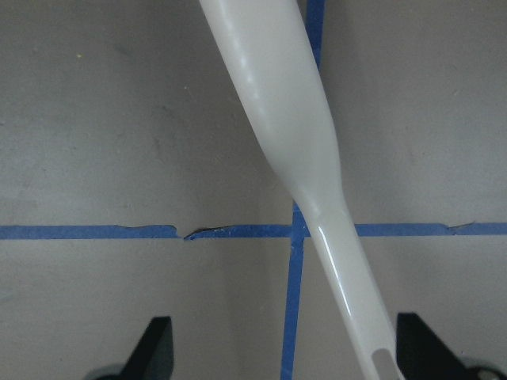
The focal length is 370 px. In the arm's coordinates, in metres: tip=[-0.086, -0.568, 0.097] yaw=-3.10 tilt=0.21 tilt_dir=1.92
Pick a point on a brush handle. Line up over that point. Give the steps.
Brush handle: pixel (317, 175)
Where the gripper would land: (263, 234)
Offset right in the image ≈ 0.022 m
Offset up in the image ≈ 0.057 m
Image right, in the arm's axes = (cos(yaw), sin(yaw)) = (cos(-3.10), sin(-3.10)) = (-0.999, -0.042)
Image up, in the arm's axes = (-sin(yaw), cos(yaw)) = (0.042, -0.999)
Move = offset right · image right + offset up · image up = 0.022 · (-0.999, -0.042) + 0.057 · (0.042, -0.999) = (-0.020, -0.058) m
New position = tip + move = (-0.086, -0.568) + (-0.020, -0.058) = (-0.106, -0.626) m
Length of the move = √((-0.020)² + (-0.058)²) = 0.061 m
Already lined up (within 0.02 m)? 0.061 ≥ 0.02, so no
